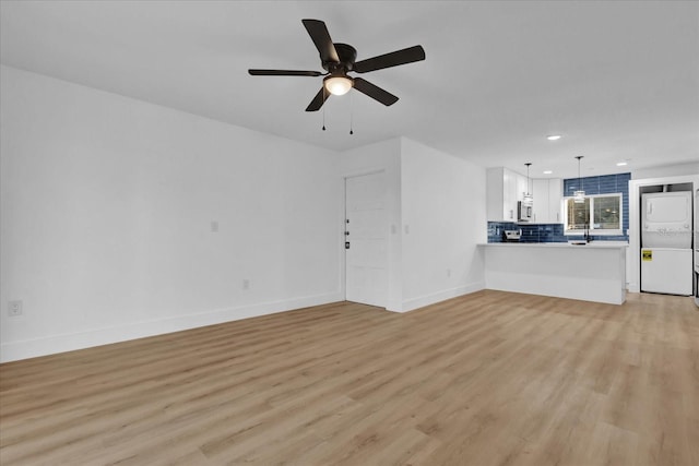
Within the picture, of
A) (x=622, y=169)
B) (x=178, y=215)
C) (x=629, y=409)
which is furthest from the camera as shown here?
(x=622, y=169)

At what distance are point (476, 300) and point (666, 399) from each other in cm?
340

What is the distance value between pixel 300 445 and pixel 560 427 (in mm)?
1524

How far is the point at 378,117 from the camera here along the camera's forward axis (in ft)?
13.3

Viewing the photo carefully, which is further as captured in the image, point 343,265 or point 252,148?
point 343,265

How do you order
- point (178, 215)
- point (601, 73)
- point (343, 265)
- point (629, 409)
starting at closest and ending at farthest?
point (629, 409)
point (601, 73)
point (178, 215)
point (343, 265)

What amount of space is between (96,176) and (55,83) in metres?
0.91

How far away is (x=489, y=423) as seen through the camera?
78.6 inches

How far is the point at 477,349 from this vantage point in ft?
10.7

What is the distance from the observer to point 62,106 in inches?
126

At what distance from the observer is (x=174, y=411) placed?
6.98ft

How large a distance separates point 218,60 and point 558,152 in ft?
18.0

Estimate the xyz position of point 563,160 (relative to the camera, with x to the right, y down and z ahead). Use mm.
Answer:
(4055, -1369, 6277)

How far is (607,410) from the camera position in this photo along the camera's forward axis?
2135mm

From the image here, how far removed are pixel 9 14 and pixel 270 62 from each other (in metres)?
1.72

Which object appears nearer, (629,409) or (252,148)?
(629,409)

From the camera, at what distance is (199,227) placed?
13.3 ft

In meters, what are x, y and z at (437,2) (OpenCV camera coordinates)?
(0.55, -1.45, 2.07)

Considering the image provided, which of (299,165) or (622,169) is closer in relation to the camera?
(299,165)

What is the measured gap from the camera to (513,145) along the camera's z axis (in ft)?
17.5

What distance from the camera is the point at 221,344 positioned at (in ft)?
11.3

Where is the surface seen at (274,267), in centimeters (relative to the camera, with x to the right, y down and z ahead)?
(-108, 51, 479)

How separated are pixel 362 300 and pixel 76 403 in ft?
12.6
